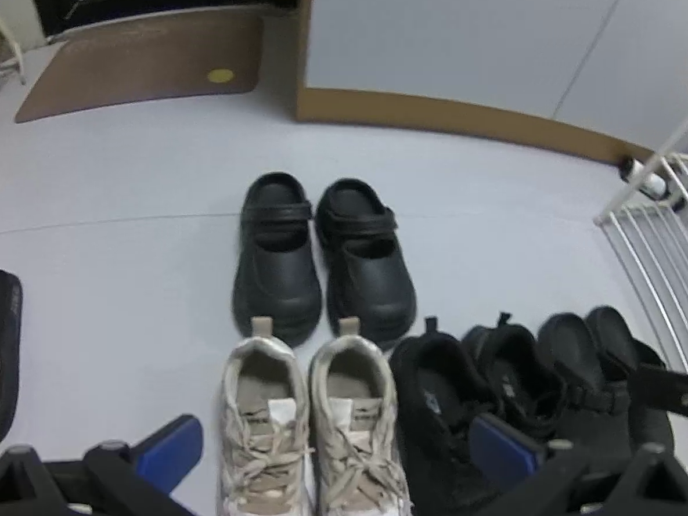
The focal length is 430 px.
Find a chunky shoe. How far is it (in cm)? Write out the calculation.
Location: (369, 287)
Edge pixels: (329, 267), (402, 258)
Span in pixels = √((402 − 329)² + (267 − 258)²) = 74 px
True span ≈ 9.7 cm
Distance from the camera = focal length × true span / span in pixels = 430 × 9.7 / 74 = 56.4 cm
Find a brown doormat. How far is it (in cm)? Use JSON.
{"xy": [205, 51], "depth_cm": 82.6}
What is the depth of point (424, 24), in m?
0.54
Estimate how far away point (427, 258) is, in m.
0.64
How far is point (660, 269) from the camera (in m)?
0.70
